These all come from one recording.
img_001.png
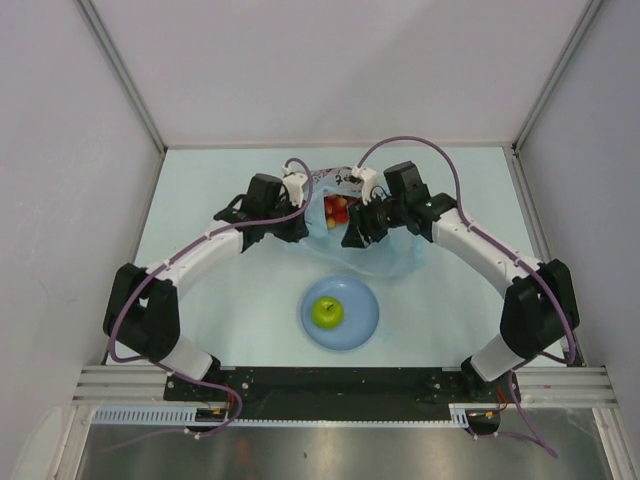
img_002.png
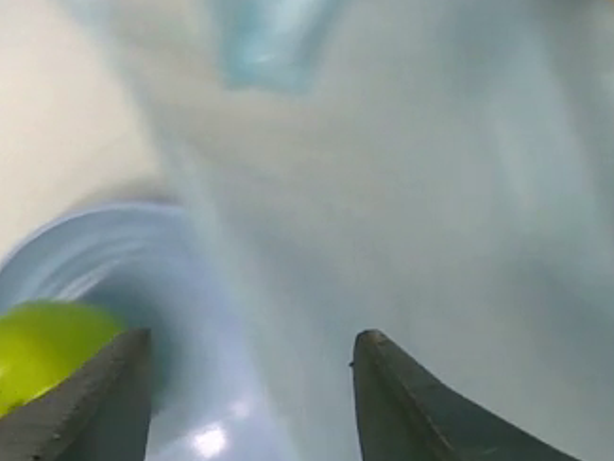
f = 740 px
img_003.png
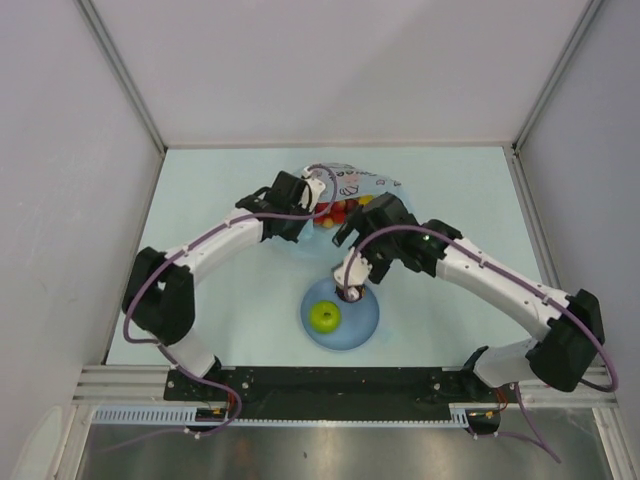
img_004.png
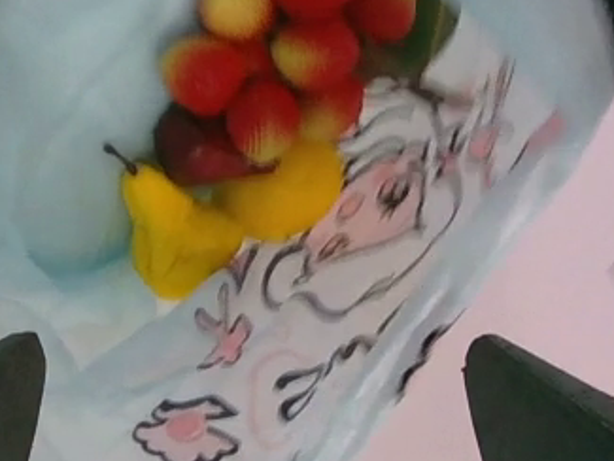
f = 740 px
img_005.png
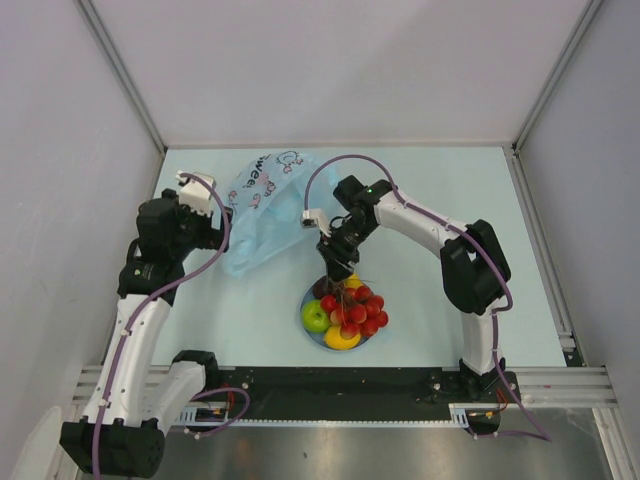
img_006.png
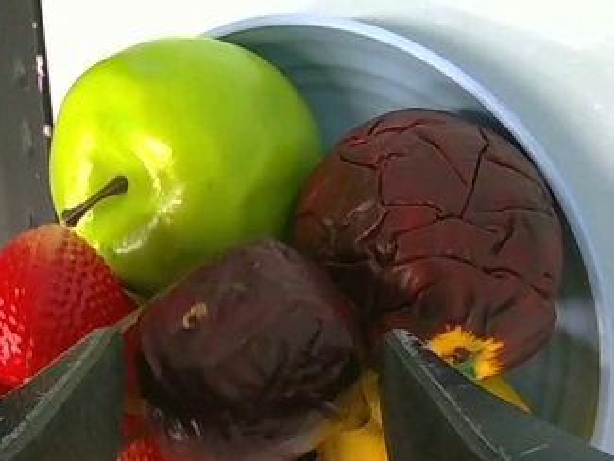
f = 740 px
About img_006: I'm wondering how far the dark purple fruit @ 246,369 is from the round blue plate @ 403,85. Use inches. Looks like 4.2 in.
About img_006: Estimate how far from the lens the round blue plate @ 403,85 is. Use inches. Roughly 8.5 in from the viewpoint.
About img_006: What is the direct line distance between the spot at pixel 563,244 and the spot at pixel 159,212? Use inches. Somewhere around 4.0 in.
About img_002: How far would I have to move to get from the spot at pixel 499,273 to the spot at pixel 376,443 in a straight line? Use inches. It comes to 6.9 in.
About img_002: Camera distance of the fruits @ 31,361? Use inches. I'd estimate 10.8 in.
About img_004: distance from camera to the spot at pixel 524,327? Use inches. The spot at pixel 524,327 sits about 23.2 in away.
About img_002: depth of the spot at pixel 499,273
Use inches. Maybe 11.3 in.
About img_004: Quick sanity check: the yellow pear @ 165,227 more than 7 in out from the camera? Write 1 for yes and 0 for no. 1
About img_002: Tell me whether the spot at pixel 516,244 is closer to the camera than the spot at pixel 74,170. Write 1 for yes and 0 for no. 1
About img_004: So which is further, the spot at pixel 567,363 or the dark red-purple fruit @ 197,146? The spot at pixel 567,363 is farther.
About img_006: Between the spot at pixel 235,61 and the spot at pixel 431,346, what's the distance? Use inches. Straight line: 3.8 in.
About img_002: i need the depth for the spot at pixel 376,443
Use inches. Roughly 4.9 in.
